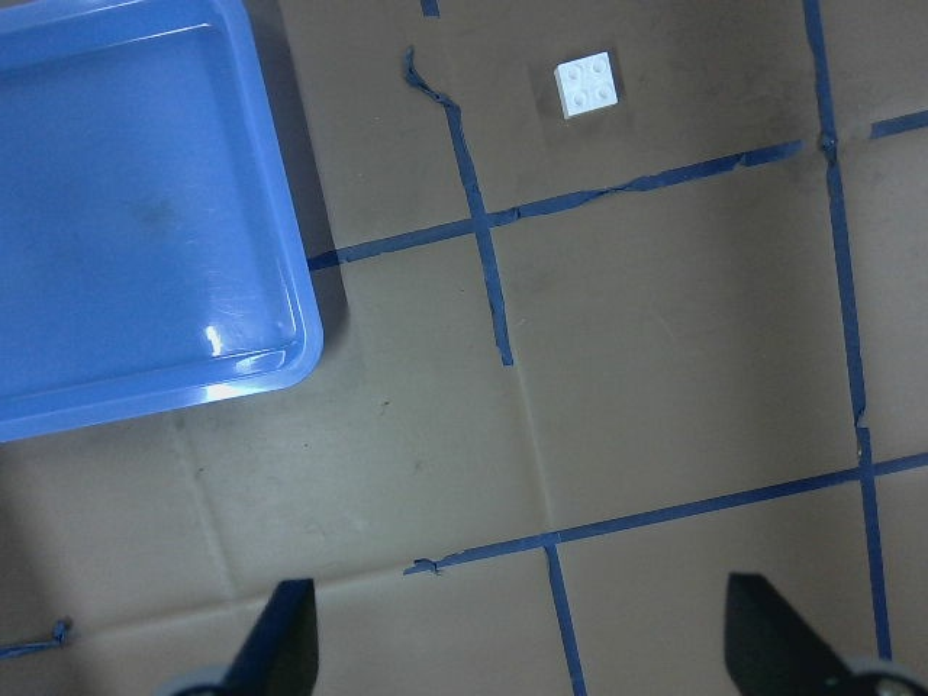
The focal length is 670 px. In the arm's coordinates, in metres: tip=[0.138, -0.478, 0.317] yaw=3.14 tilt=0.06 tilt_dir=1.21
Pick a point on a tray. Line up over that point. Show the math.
Tray: pixel (138, 218)
Spot straight below the gripper: (494, 363)
Offset right in the image ≈ -0.241 m
Offset up in the image ≈ 0.106 m
Image right, in the arm's axes = (cos(yaw), sin(yaw)) = (cos(3.14), sin(3.14)) = (-1.000, 0.002)
Image up, in the arm's axes = (-sin(yaw), cos(yaw)) = (-0.002, -1.000)
Move = offset right × image right + offset up × image up = -0.241 × (-1.000, 0.002) + 0.106 × (-0.002, -1.000) = (0.241, -0.106) m
Goal = tip + move = (0.138, -0.478) + (0.241, -0.106) = (0.379, -0.584) m
Distance to move = √(0.241² + (-0.106)²) = 0.263 m
Already lined up (within 0.02 m)? 0.263 ≥ 0.02, so no
